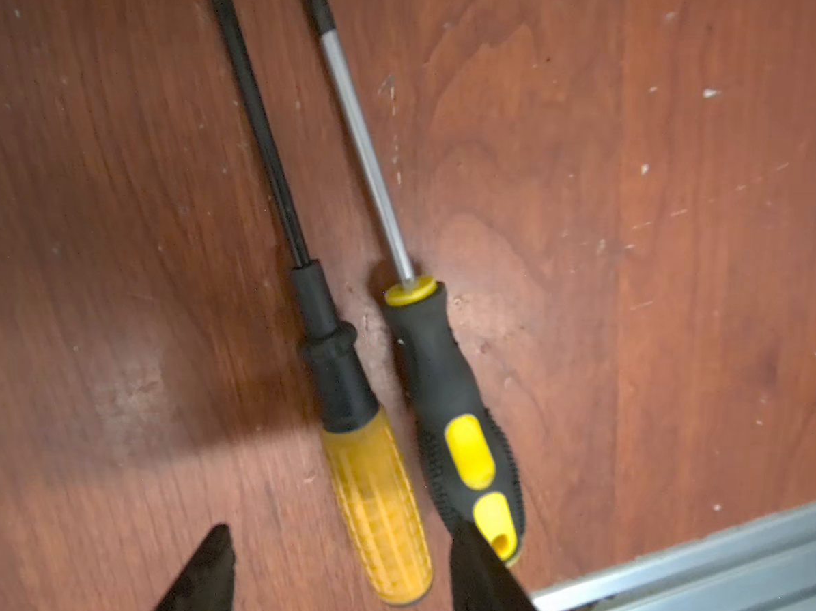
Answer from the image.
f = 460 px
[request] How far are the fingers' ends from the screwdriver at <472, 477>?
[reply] Looks like 0.047 m.
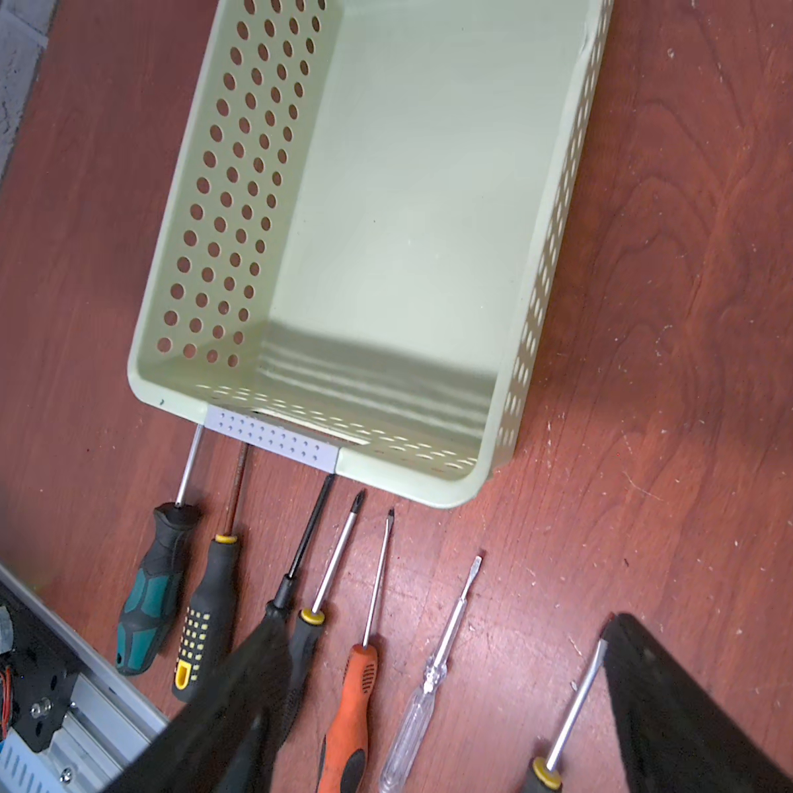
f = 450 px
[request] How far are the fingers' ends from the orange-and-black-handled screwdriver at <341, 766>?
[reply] Looks like 0.213 m.
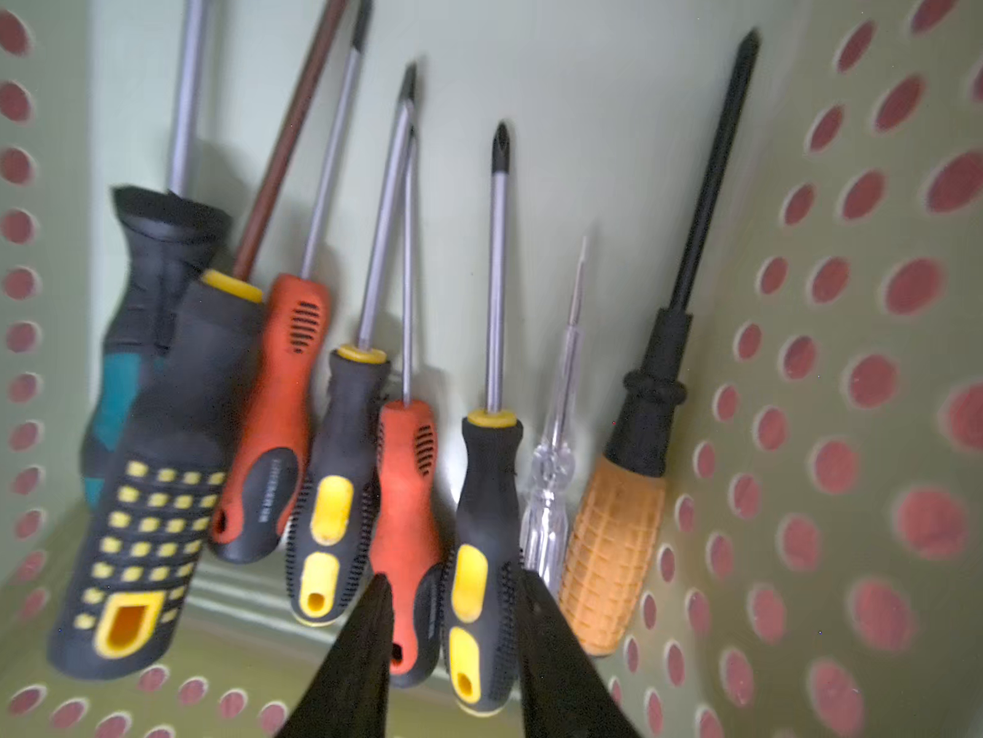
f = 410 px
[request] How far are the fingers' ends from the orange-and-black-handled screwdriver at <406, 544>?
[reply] Looks like 0.033 m.
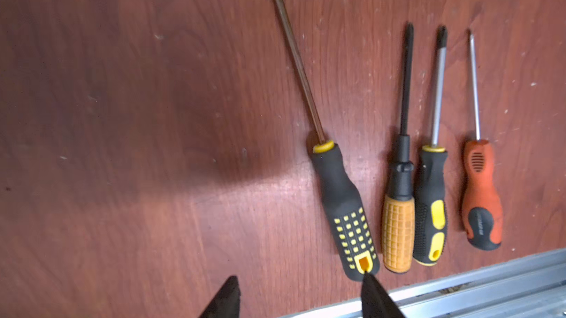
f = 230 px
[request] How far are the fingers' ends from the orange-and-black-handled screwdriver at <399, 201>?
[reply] Looks like 0.100 m.
